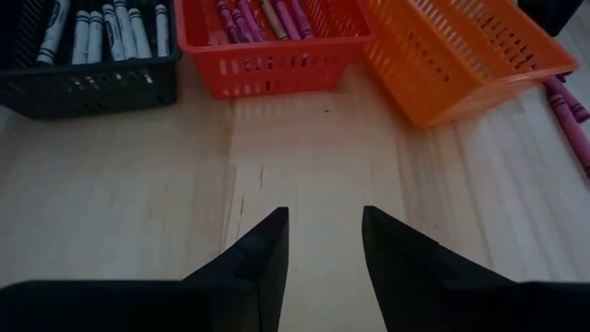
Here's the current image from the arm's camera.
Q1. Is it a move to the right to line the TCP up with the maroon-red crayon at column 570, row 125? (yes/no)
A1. Yes.

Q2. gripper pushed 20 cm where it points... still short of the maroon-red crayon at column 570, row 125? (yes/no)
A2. No.

